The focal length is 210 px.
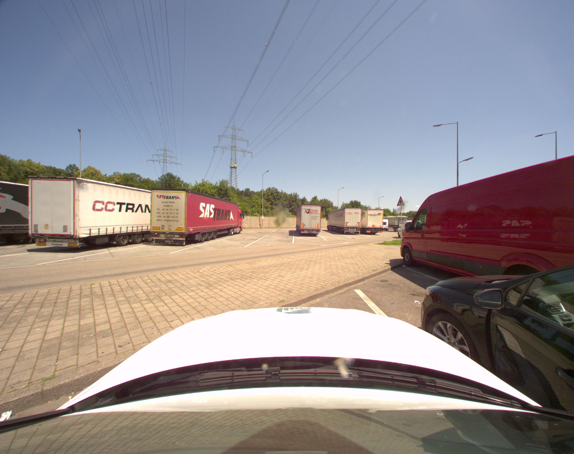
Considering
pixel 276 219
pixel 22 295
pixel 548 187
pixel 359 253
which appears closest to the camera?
pixel 548 187

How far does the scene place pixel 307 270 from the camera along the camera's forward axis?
6826mm

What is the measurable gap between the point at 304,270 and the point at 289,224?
48.2 m

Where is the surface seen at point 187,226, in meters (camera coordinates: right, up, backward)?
(-7.41, -0.04, -15.44)

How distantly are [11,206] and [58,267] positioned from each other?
10.7 metres

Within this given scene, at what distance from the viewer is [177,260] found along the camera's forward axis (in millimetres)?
9547

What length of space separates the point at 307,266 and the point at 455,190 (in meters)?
4.69

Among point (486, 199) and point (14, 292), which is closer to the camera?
point (486, 199)

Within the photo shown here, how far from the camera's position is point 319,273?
638 cm

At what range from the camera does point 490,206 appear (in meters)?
4.41

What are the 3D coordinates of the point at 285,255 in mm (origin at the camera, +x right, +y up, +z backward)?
(-252, -1330, -9742)

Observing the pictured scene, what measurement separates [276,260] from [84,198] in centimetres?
1161

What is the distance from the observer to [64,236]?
11.4m

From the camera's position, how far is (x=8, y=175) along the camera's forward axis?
72.6 m

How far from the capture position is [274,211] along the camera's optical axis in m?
54.5

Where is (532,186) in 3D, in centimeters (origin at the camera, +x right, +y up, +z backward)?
(404, 64, -359)

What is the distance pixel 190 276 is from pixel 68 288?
2.40 meters

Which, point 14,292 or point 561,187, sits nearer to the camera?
point 561,187

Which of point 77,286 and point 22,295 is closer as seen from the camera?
point 22,295

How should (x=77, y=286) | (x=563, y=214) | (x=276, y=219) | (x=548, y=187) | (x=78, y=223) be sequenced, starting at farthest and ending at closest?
(x=276, y=219), (x=78, y=223), (x=77, y=286), (x=548, y=187), (x=563, y=214)

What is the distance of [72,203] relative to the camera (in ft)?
37.0

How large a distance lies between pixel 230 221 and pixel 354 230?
707 inches

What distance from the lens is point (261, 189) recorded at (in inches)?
2232
